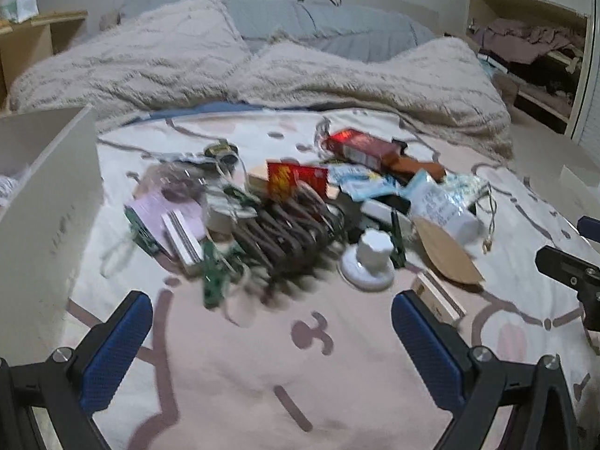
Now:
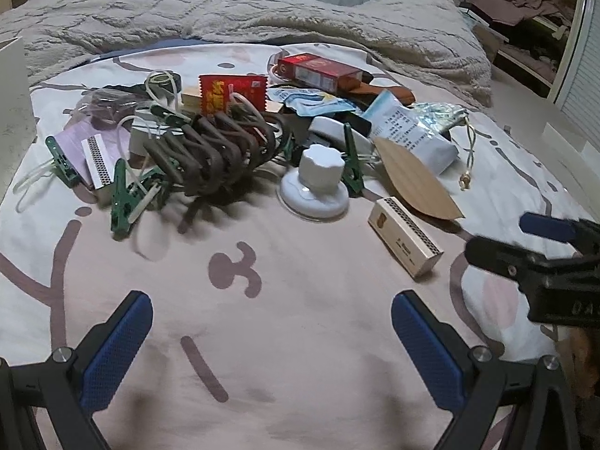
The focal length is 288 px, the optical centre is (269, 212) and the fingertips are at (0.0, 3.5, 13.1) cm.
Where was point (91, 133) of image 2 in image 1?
[165, 205]
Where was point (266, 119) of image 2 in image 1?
[329, 207]
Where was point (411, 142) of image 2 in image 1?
[444, 218]
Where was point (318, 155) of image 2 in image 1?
[373, 241]
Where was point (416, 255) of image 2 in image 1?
[446, 317]
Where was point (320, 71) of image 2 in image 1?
[365, 151]
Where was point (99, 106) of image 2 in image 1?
[173, 181]
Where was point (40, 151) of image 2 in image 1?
[113, 217]
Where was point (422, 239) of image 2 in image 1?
[450, 304]
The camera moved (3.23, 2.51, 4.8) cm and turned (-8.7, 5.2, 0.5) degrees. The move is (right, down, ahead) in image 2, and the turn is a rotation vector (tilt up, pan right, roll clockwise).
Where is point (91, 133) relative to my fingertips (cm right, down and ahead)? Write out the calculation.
In image 1: (165, 205)
Lens distortion: too large to triangulate
Estimated depth ≈ 23.1 cm
Right of the camera ≈ -17.1 cm
Down from the camera ≈ -7.6 cm
Offset = (right, down, depth) - fingertips = (-17.1, -7.6, 23.1) - (0.0, 3.5, 13.1) = (-17.1, -11.1, 10.0) cm
Between the fingers? no
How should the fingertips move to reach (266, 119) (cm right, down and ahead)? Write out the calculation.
In image 1: (329, 207)
Lens distortion: small
Without the rotation = (329, 207) rotated by (8.7, -5.2, -0.5) degrees = (303, 163)
Parallax in y = 163 - 119 = 44 px
Pixels from centre = 163 - 212 = -49 px
Depth = (focal length × move down - pixels from centre × move ahead) / parallax = (288 × 2.51 - (-49) × 4.8) / 44 = (722.88 - (-235.2)) / 44 = 958.08 / 44 = 21.8 cm
Right of the camera ≈ -0.2 cm
Down from the camera ≈ -7.3 cm
Offset = (right, down, depth) - fingertips = (-0.2, -7.3, 21.8) - (0.0, 3.5, 13.1) = (-0.2, -10.8, 8.7) cm
Between the fingers? no
